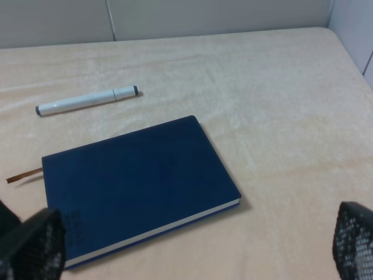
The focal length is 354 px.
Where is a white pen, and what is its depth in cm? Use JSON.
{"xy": [87, 100], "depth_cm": 52.4}
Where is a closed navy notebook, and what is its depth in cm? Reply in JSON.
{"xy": [140, 181], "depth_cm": 42.1}
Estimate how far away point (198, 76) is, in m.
0.577
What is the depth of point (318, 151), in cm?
46.9
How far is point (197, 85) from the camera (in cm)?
56.2
